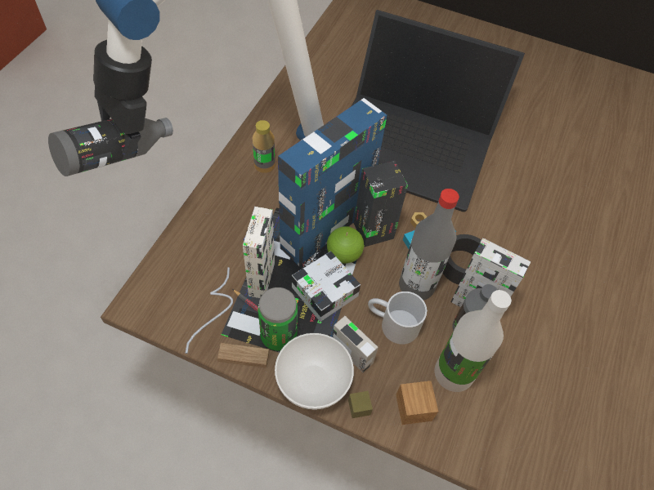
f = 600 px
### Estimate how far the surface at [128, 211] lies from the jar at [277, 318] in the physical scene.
4.2 ft.

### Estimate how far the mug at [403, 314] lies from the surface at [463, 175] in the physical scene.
1.3 ft.

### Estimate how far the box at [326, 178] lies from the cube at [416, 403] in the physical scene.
1.4 ft.

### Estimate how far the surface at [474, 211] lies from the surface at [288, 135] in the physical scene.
1.6 ft.

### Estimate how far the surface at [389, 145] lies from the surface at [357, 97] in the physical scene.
0.6 ft.

